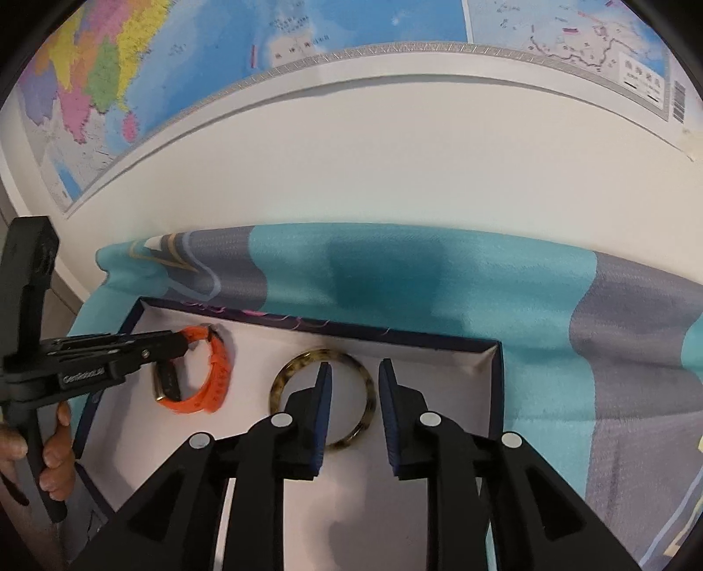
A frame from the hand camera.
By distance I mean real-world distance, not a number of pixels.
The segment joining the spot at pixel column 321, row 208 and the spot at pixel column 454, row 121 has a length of 10.7 centimetres.
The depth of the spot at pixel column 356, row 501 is 10.8 centimetres.
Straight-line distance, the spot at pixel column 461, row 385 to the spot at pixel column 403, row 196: 11.6 centimetres.
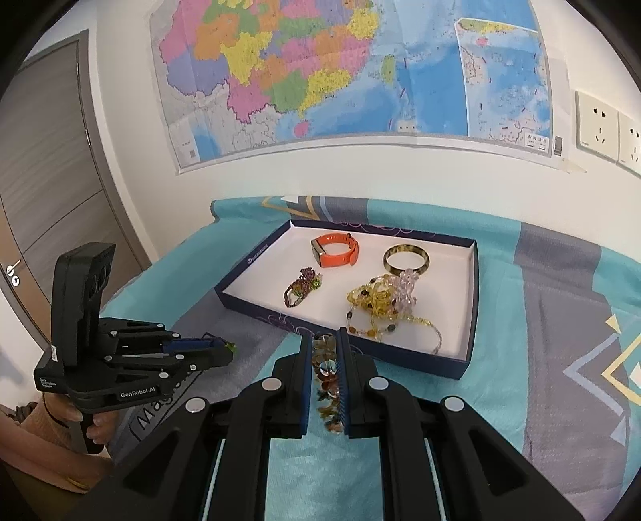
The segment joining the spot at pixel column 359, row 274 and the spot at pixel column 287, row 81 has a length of 35.3 centimetres.
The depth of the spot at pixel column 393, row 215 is 37.2 centimetres.
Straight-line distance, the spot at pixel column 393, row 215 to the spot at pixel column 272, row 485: 38.1 centimetres.
